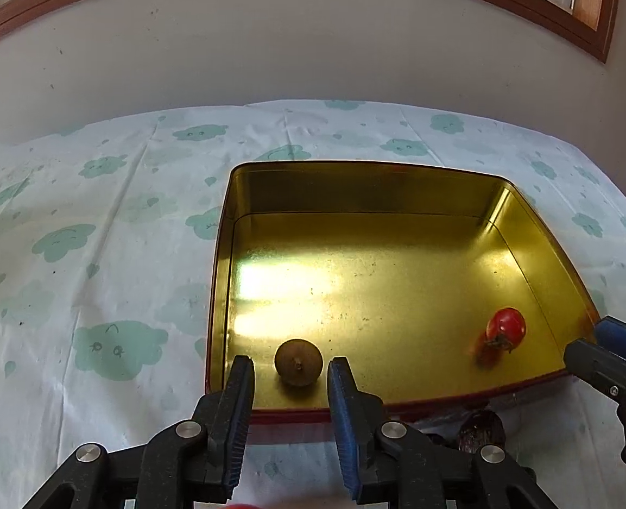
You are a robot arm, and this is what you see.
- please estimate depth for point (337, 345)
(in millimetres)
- Somewhere near 191 millimetres.
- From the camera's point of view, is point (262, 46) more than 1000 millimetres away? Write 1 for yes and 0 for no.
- 0
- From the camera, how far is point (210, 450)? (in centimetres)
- Looks like 6.7 centimetres.
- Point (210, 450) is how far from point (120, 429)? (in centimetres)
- I'd say 11.7 centimetres.
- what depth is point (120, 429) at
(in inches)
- Its depth is about 5.5 inches.
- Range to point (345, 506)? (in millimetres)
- Approximately 127 millimetres.
